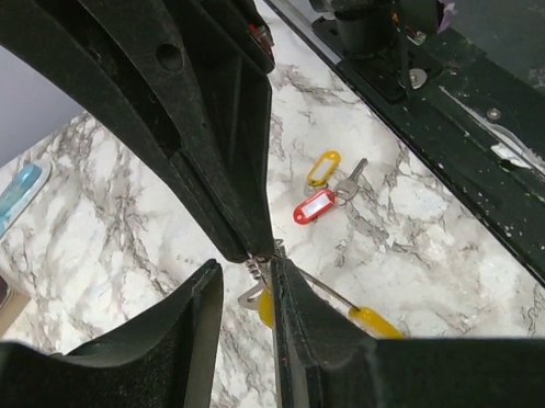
deeper object, pixel column 517, row 192 vs the keys @ column 344, row 188	keys @ column 344, row 188
deeper object, pixel column 144, row 12 vs pixel column 188, row 235	pixel column 188, row 235
deeper object, pixel column 157, row 202 vs pixel column 227, row 357	pixel column 157, row 202
3D dist the keys @ column 344, row 188 to pixel column 227, row 357 (metres)	0.205
range to pixel column 229, row 215 (metres)	0.158
pixel column 258, row 221 depth (from camera) (metres)	0.165
straight-line distance pixel column 188, row 235 to pixel column 229, row 215 (metres)	0.346
